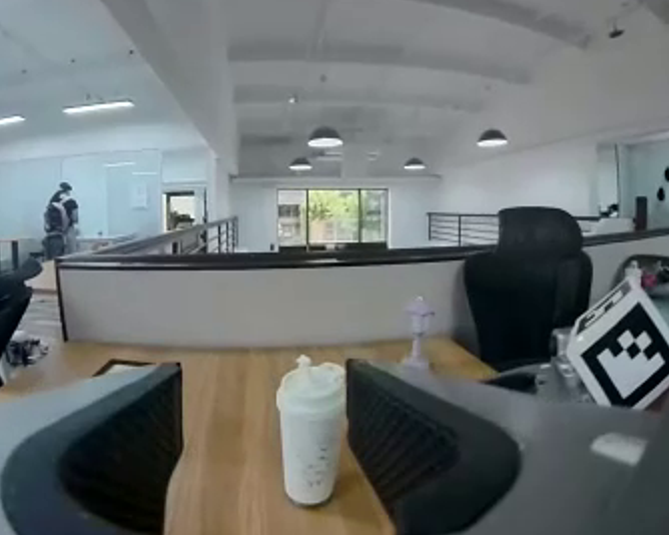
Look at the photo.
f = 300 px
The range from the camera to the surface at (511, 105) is 17.7 feet.
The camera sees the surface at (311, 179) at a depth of 21.2 feet.
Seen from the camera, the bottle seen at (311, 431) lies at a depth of 1.1 feet.
